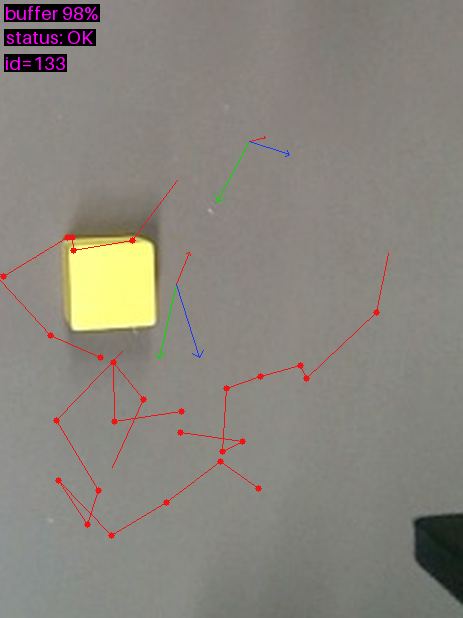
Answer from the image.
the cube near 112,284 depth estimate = 53.0 centimetres.
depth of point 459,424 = 66.3 centimetres.
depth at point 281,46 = 58.8 centimetres.
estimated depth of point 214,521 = 62.4 centimetres.
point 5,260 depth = 56.1 centimetres.
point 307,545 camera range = 64.5 centimetres.
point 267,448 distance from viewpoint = 62.7 centimetres.
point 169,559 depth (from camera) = 62.0 centimetres.
